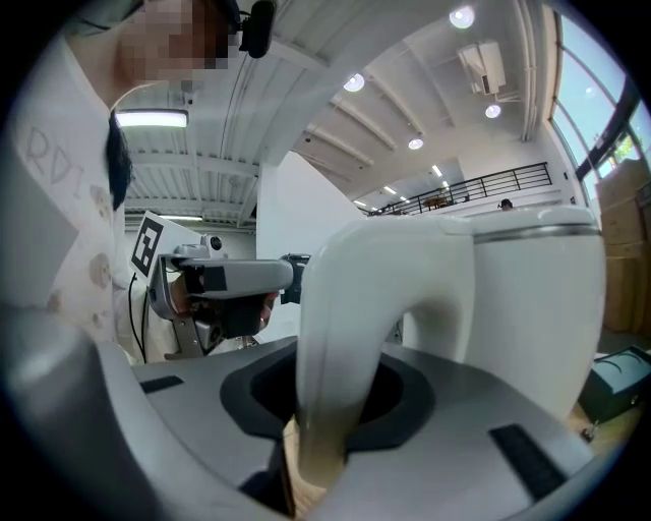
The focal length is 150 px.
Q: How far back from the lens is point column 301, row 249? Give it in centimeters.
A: ~267.0 centimeters.
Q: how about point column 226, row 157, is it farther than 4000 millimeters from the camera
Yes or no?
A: No.
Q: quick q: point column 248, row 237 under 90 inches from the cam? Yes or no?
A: No.
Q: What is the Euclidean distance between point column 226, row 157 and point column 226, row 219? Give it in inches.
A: ~100.5 inches.
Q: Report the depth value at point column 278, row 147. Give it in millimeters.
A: ~1596 millimeters.
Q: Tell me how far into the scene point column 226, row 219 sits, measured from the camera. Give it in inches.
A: ~154.5 inches.
